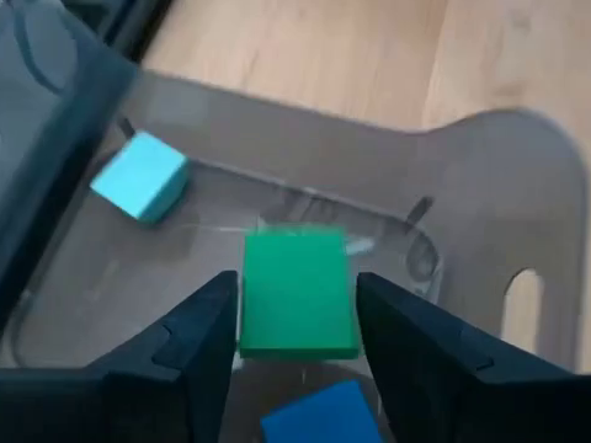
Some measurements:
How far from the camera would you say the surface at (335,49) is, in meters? 0.230
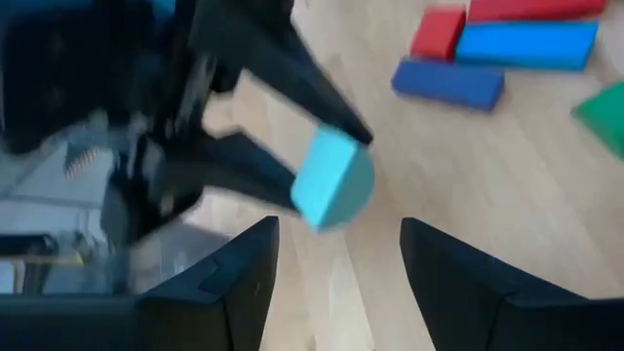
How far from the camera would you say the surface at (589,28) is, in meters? 0.184
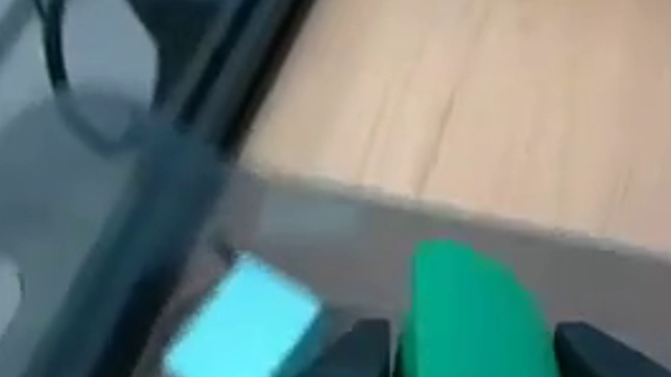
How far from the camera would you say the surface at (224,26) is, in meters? 0.280
